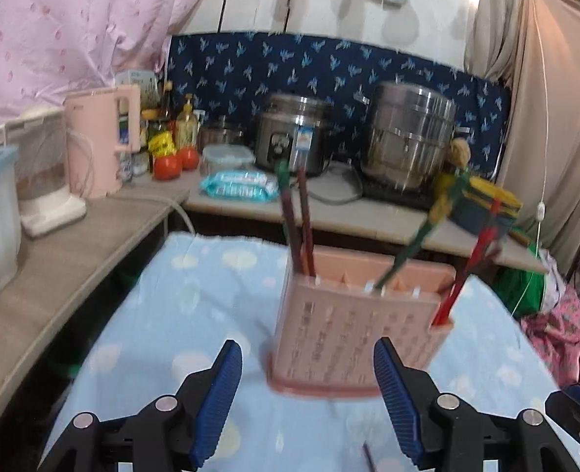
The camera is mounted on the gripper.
depth from camera for the pink slotted utensil holder at (x=354, y=333)
Report lengths in millimeters. Just the number. Answer: 256
What's the depth to point (x=236, y=442) in millimeters? Just the number. Answer: 231
Is the distance from the camera to the blue dotted cloth at (x=158, y=339) greater than the distance to point (x=266, y=77)? Answer: no
